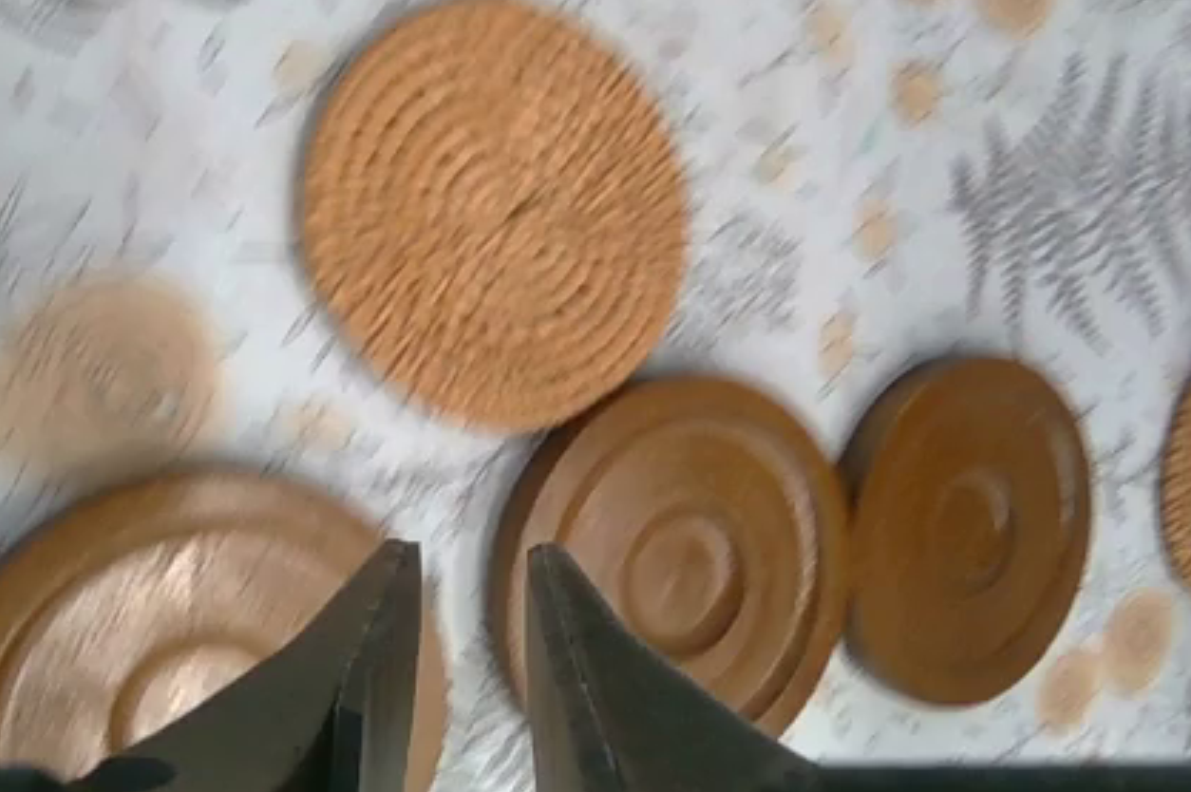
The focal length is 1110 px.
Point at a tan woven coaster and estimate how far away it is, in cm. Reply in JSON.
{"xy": [497, 217], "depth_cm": 25.7}
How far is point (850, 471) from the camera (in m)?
0.32
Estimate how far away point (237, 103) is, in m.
0.23
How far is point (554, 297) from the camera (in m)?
0.27
